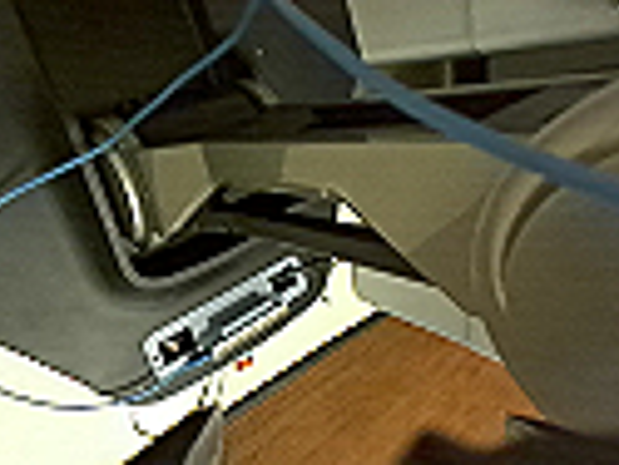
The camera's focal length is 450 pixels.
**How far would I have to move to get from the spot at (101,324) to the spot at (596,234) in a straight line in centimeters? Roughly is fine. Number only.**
43

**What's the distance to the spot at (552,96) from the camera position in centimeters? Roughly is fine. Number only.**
18

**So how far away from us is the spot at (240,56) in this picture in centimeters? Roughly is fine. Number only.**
52

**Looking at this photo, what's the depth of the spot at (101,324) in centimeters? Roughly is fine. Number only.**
43

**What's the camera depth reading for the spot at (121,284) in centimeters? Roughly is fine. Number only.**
44

